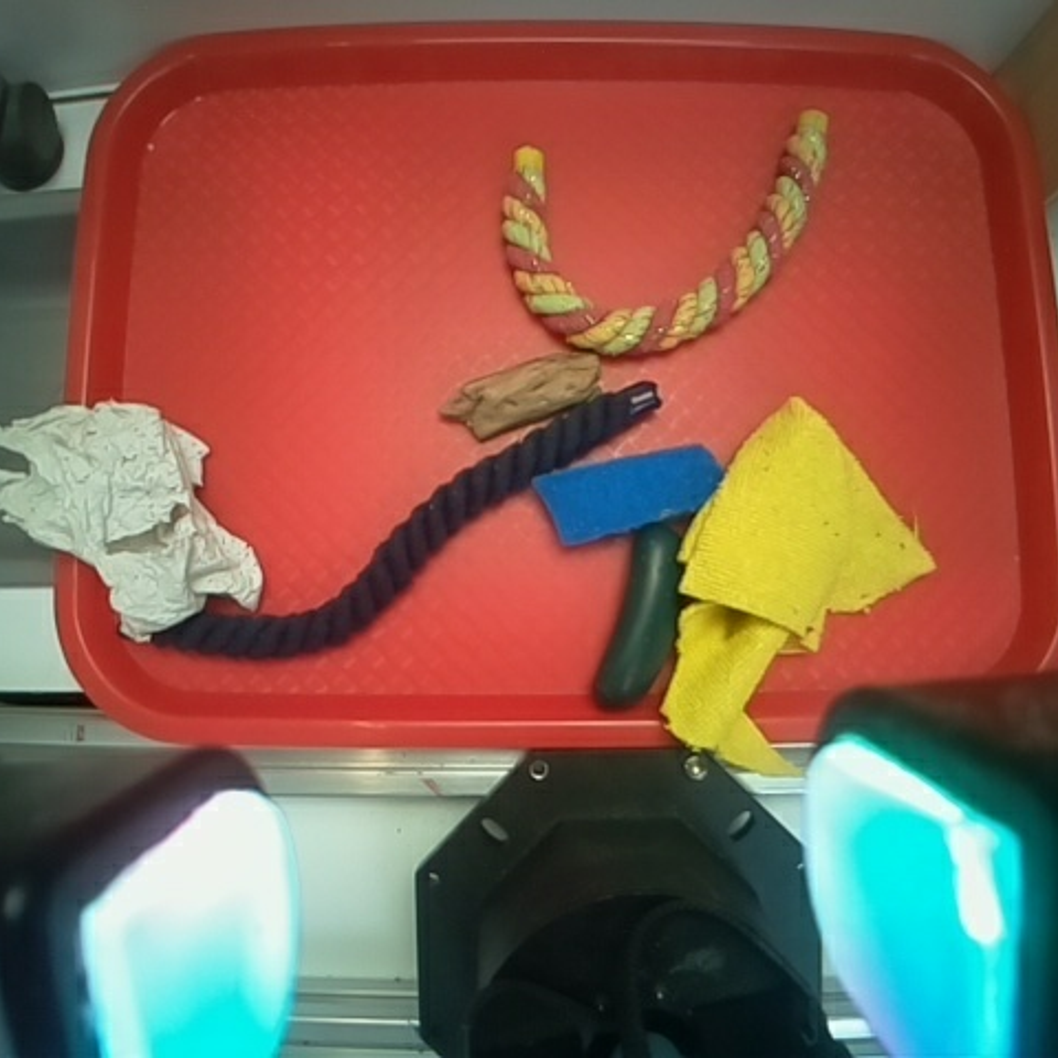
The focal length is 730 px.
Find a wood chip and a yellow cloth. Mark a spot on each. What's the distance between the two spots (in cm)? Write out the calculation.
Wood chip: pixel (523, 395), depth: about 28.6 cm
Yellow cloth: pixel (787, 552), depth: about 26.2 cm
Offset across the image: about 11.4 cm
Depth offset = 28.6 - 26.2 = 2.4 cm
Distance = sqrt(offset across the image^2 + depth offset^2) = sqrt(11.4^2 + 2.4^2) = 11.6 cm
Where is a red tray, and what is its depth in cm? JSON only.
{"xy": [303, 221], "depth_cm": 30.5}
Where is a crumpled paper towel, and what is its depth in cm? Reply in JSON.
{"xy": [115, 512], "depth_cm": 26.3}
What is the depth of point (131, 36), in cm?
29.8
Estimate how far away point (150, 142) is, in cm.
30.8
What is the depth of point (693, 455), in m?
0.279
